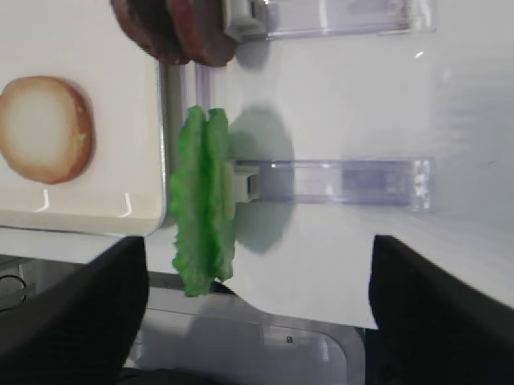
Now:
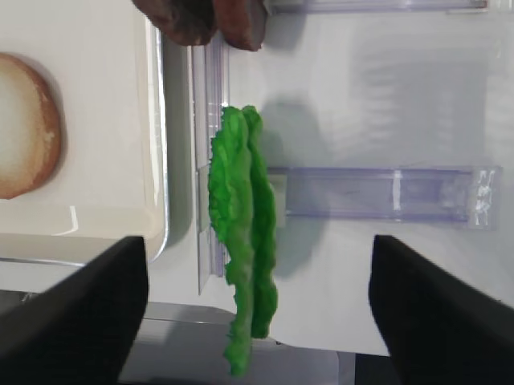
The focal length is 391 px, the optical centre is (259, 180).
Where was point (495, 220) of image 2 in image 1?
[432, 205]
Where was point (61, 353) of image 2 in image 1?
on the gripper
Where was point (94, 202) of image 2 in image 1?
[114, 190]
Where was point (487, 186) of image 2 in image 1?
[422, 174]
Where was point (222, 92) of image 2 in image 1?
[210, 103]
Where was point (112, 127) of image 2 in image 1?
[128, 131]
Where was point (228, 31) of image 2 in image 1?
[188, 52]
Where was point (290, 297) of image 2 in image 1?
[265, 270]
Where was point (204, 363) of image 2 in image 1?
[222, 355]
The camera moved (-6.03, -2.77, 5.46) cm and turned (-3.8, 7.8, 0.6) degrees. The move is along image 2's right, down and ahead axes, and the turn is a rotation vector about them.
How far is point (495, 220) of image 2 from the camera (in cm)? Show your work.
In image 1: (432, 205)
Lens distortion: small
With the camera's turn undone = (432, 205) rotated by (3.8, -7.8, -0.6) degrees = (371, 177)
Shift in x = 371 - 495 = -124 px
Pixels from centre = 371 - 259 = 112 px
Depth = (focal length * move right - pixels from centre * move ahead) / shift = (391 * (-6.03) - 112 * 5.46) / (-124) = (-2357.73 - 611.52) / (-124) = -2969.25 / (-124) = 23.9 cm
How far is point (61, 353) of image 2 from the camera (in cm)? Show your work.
In image 1: it moves with the camera, so can't triangulate
Depth by eye ~ 7.2 cm
